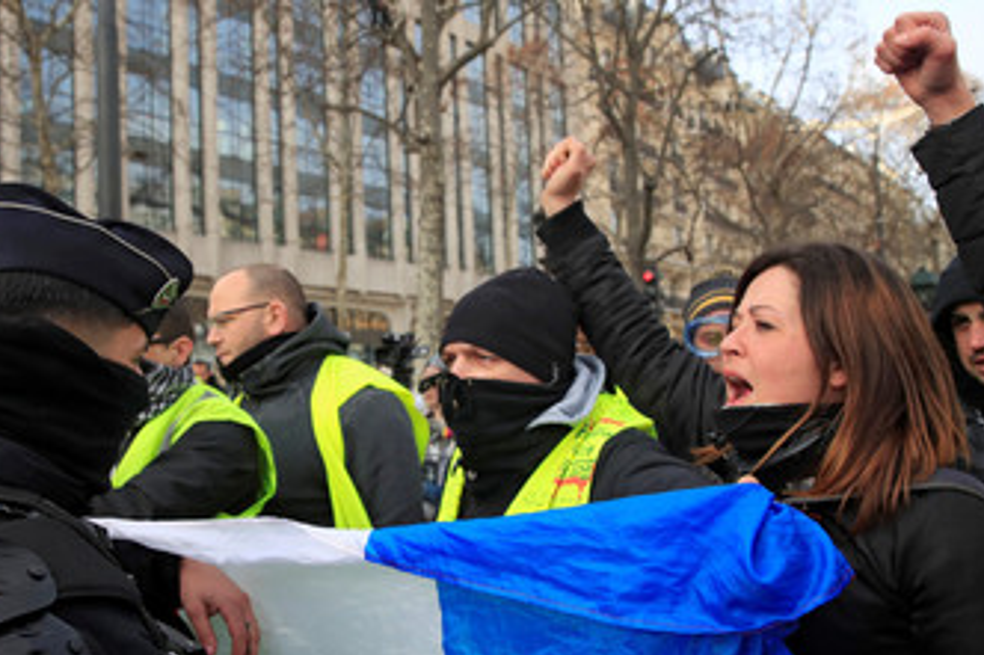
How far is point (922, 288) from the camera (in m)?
6.773
